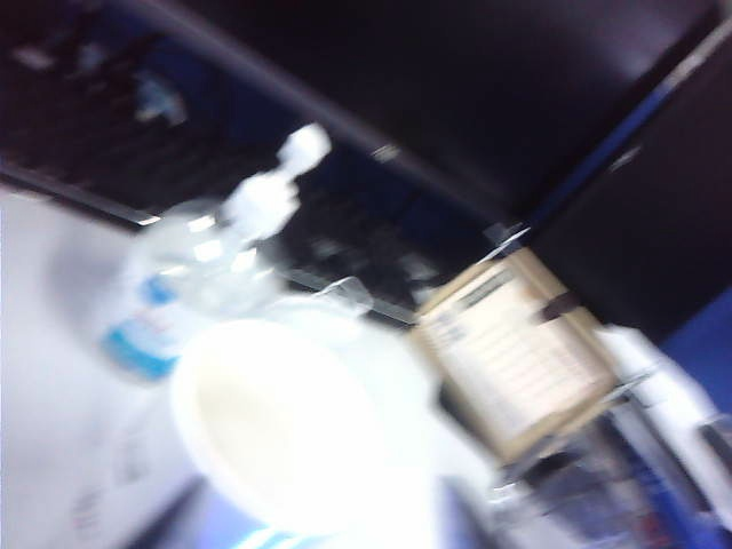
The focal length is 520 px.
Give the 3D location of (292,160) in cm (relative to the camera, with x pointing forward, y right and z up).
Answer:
(28.4, -4.6, 6.3)

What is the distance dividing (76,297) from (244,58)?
0.693 ft

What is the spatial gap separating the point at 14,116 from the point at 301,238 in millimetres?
235

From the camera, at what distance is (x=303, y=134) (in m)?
0.278

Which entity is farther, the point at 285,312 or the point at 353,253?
the point at 353,253

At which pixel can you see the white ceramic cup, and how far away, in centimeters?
(275, 423), 21.2 centimeters

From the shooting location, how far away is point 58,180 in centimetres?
35.0

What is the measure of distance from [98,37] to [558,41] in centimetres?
43.3

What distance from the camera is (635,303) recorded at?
0.822 meters

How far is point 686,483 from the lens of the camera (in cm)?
60.5

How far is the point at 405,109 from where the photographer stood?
19.75 inches

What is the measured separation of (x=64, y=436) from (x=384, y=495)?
0.216 metres

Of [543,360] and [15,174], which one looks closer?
[15,174]

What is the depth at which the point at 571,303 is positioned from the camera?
0.550 m

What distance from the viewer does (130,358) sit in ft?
0.971

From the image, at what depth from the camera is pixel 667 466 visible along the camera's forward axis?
2.038ft

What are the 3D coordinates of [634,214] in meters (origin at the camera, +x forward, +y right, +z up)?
(0.727, 0.360, 0.086)

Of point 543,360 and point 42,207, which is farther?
point 543,360
